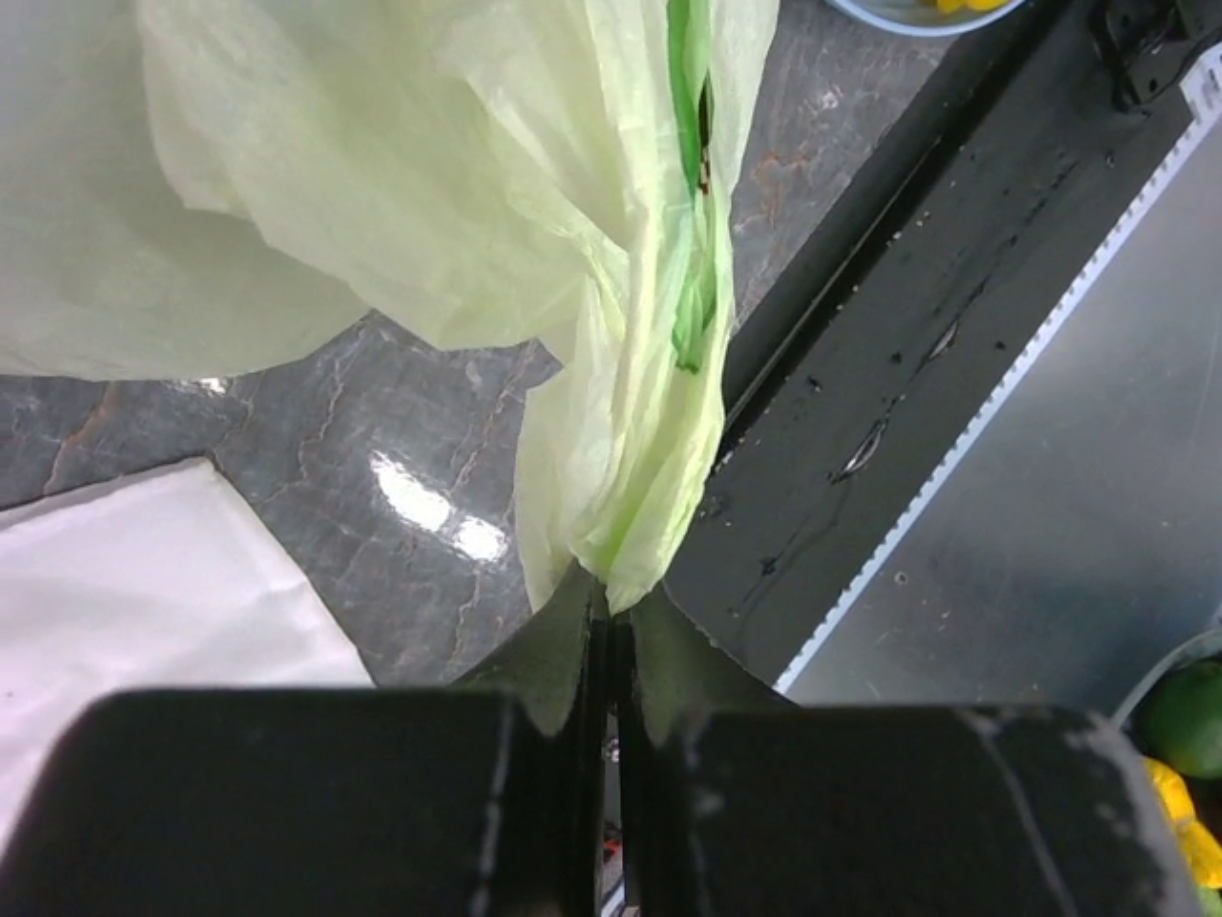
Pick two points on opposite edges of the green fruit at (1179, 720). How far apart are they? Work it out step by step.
Actual size ≈ 7.1 cm
Edge pixels: (1179, 669), (1179, 772)
Size in pixels = 772 - 669 = 103 px
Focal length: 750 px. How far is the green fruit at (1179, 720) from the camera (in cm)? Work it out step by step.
Distance = focal length * actual size / size in pixels = 750 * 7.1 / 103 = 51.7 cm
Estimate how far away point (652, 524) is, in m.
0.112
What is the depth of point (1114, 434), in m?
0.465
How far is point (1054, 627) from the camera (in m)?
0.500
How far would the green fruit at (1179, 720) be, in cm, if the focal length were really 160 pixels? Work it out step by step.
Distance = focal length * actual size / size in pixels = 160 * 7.1 / 103 = 11.0 cm
